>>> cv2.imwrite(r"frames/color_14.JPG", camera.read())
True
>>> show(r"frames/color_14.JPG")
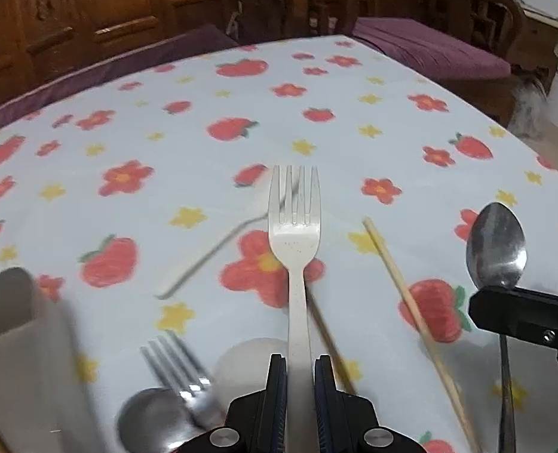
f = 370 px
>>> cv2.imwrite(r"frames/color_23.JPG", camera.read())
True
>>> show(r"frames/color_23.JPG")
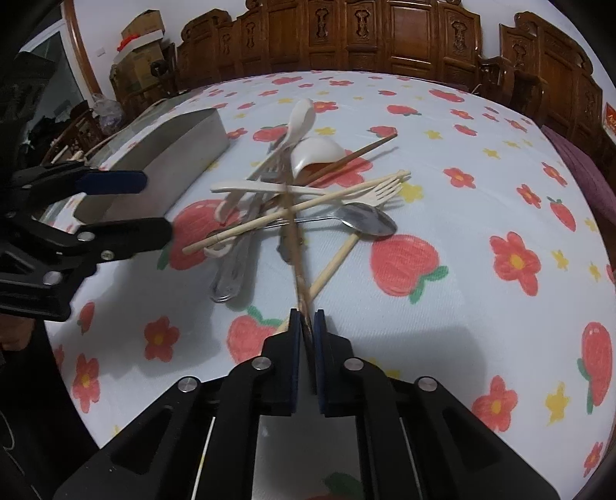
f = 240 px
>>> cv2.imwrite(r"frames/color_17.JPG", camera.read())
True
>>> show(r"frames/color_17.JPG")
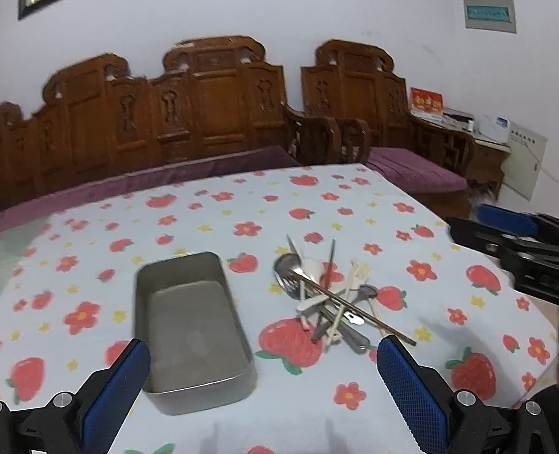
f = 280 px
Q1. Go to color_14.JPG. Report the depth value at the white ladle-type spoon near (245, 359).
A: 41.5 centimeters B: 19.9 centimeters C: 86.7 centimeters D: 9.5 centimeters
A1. B

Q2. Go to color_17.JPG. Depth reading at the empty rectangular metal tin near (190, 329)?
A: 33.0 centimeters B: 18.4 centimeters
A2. A

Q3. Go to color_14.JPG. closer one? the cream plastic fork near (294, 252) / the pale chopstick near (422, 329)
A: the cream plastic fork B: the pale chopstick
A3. A

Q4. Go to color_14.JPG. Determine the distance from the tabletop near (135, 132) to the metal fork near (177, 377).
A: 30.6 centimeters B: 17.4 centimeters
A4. A

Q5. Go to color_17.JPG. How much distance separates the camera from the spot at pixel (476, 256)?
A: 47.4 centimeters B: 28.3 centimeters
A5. A

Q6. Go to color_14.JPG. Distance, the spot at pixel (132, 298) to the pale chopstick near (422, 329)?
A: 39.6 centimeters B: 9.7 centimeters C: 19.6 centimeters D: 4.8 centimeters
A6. C

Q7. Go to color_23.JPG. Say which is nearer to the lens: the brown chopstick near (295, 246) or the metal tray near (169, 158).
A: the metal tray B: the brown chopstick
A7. B

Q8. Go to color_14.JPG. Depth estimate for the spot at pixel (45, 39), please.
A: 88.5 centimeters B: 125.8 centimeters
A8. A

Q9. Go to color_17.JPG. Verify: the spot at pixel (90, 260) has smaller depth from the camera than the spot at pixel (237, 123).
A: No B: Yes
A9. B

